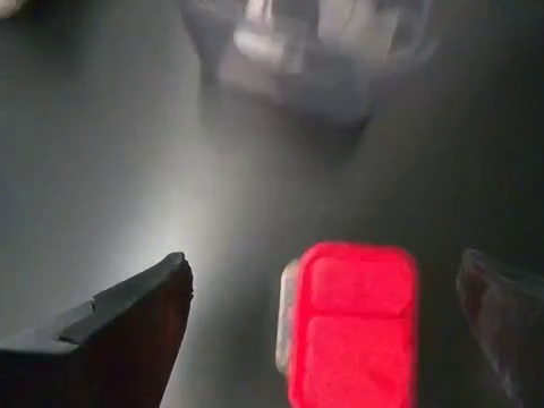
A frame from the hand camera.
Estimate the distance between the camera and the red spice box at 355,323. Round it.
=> About 15cm.
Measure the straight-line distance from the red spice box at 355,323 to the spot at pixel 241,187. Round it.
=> About 13cm.
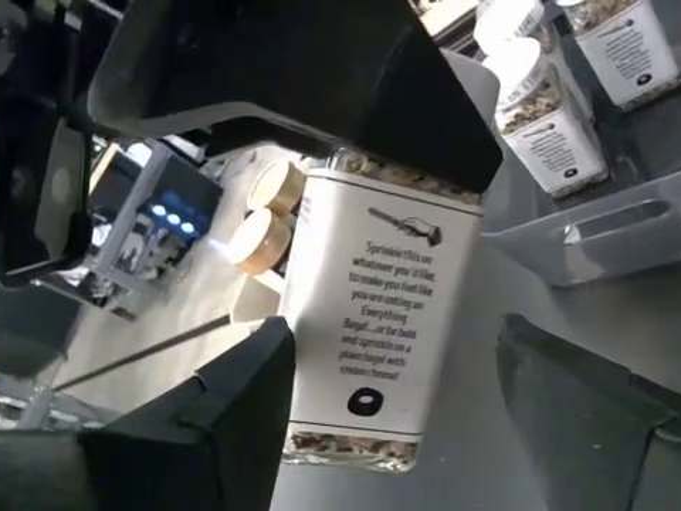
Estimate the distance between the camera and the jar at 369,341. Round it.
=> About 11cm.
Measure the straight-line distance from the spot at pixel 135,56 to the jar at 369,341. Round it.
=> About 8cm.
